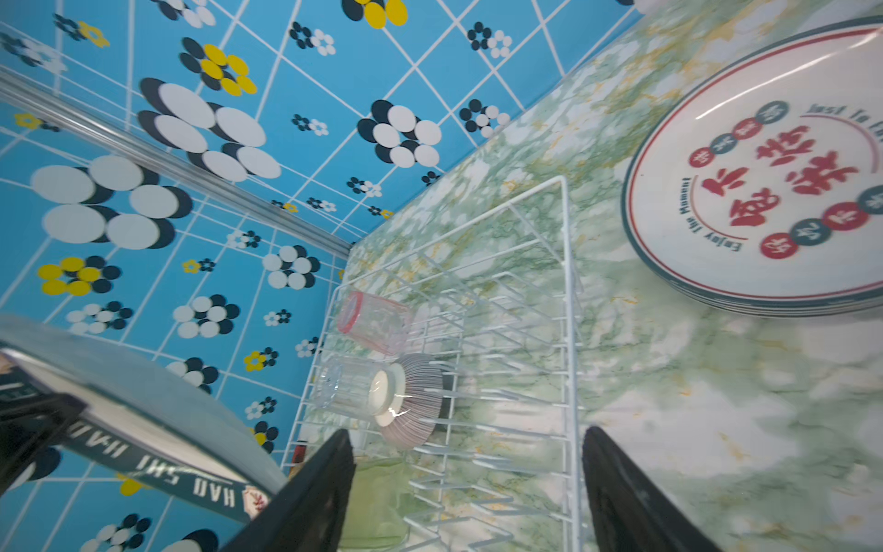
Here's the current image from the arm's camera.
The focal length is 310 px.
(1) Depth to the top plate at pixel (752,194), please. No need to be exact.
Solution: around 23 centimeters
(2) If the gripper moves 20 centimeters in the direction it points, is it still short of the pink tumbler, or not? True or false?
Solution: true
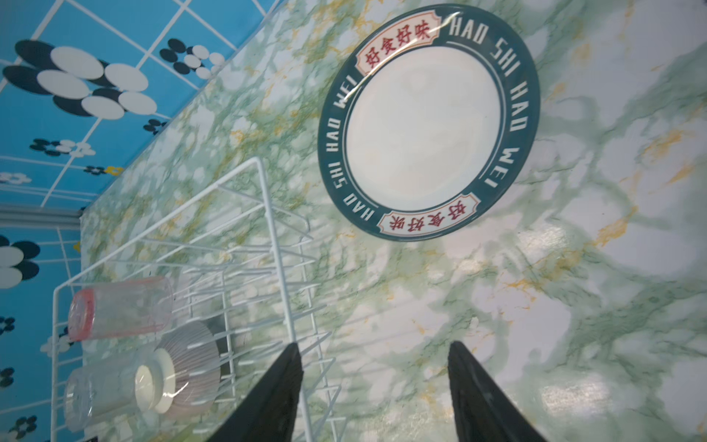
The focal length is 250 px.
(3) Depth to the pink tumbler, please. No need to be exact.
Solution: around 34 centimeters
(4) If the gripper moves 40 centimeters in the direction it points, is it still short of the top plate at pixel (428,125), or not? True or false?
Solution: false
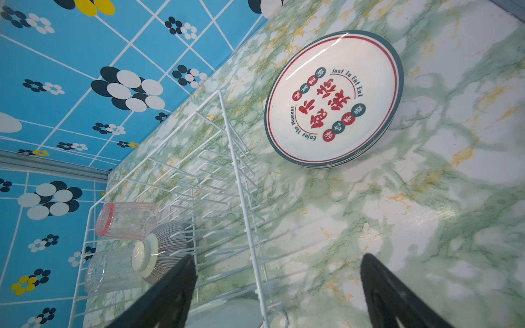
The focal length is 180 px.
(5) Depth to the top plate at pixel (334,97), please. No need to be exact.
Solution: around 28 centimeters
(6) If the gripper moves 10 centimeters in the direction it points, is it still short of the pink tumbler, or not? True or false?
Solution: true
